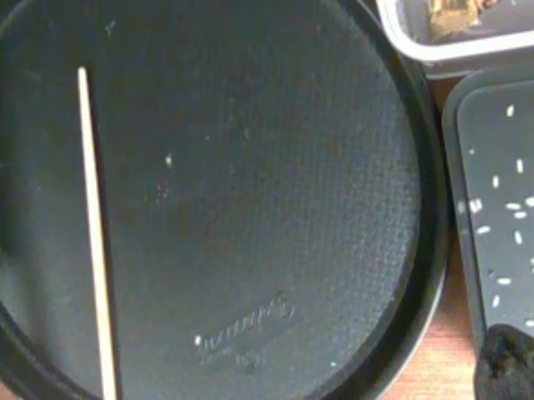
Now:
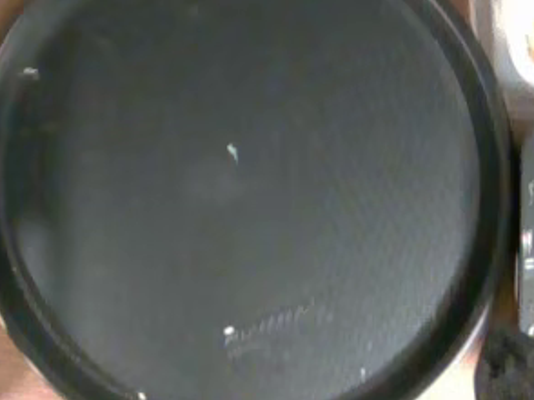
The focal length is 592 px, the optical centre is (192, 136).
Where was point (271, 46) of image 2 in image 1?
[189, 50]
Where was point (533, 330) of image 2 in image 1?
[498, 300]
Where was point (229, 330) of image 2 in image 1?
[198, 339]
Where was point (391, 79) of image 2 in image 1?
[311, 64]
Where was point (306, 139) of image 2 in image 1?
[239, 139]
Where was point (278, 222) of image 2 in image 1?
[227, 227]
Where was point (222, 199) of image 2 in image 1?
[169, 211]
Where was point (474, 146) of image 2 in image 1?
[406, 120]
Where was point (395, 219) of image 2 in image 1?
[339, 206]
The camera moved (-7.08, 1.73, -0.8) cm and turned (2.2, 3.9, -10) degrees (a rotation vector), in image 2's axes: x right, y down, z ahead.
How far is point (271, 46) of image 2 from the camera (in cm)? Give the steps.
Same point in image 1: (189, 50)
Lens distortion: small
With the camera's turn undone = (189, 50) rotated by (-2.2, -3.9, 10) degrees = (162, 70)
Parallax in x = 162 - 271 = -109 px
Pixels from centre = 162 - 192 = -30 px
Depth = (focal length × move right - pixels from centre × move ahead) / parallax = (592 × (-7.08) - (-30) × (-0.8)) / (-109) = (-4191.36 - 24) / (-109) = -4215.36 / (-109) = 38.7 cm
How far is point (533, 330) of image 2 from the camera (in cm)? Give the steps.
Same point in image 1: (498, 300)
Lens distortion: small
With the camera's turn undone = (498, 300) rotated by (-2.2, -3.9, 10) degrees = (418, 366)
Parallax in x = 418 - 533 = -115 px
Pixels from centre = 418 - 192 = 226 px
Depth = (focal length × move right - pixels from centre × move ahead) / parallax = (592 × (-7.08) - 226 × (-0.8)) / (-115) = (-4191.36 - (-180.8)) / (-115) = -4010.56 / (-115) = 34.9 cm
